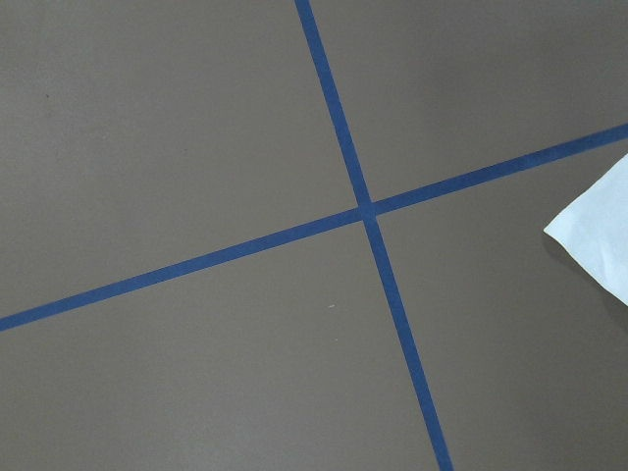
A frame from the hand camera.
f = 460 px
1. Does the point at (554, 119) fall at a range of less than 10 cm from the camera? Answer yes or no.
No
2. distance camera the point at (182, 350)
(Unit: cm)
Roughly 34.9 cm.
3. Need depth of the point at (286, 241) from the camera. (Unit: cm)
The point at (286, 241) sits about 33.7 cm away.
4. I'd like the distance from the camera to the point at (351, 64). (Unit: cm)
Roughly 32.6 cm.
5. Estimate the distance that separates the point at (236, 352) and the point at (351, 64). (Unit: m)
About 0.228 m apart.
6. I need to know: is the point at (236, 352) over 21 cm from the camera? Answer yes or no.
Yes
